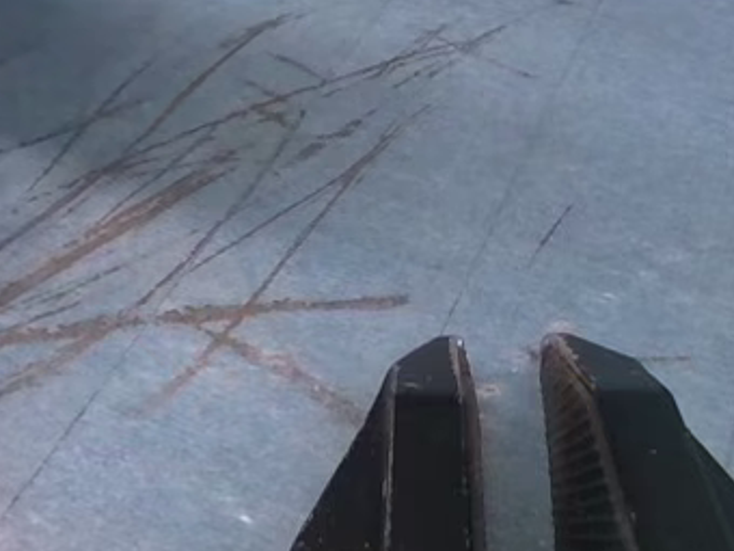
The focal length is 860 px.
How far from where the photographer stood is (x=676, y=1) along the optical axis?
159 mm

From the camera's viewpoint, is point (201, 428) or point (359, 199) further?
point (359, 199)

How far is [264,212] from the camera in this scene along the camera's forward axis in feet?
0.413

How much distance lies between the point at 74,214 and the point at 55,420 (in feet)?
0.113

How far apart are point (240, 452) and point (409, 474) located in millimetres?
37

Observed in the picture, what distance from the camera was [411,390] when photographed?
0.270 ft

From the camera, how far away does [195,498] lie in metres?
0.099

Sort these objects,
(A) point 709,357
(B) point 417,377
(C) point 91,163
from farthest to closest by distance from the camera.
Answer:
(C) point 91,163 → (A) point 709,357 → (B) point 417,377

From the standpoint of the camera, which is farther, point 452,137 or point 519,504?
point 452,137

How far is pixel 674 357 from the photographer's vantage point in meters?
0.109

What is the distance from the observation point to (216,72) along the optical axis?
0.147 m

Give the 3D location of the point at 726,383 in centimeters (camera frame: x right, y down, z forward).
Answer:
(4.6, 1.4, 10.6)

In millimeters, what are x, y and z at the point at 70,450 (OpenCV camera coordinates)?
(-35, 21, 103)

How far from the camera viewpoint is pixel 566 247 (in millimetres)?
121

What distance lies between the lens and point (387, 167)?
13.2cm

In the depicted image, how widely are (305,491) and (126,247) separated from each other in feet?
0.152

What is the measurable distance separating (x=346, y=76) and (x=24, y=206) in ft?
0.183

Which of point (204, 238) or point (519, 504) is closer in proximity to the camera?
point (519, 504)

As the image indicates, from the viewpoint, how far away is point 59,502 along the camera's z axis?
99 mm

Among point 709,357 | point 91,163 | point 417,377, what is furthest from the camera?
point 91,163

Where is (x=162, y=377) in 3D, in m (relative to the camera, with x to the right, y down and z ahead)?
(-0.026, 0.013, 0.109)

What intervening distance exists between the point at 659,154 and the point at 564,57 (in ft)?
0.090
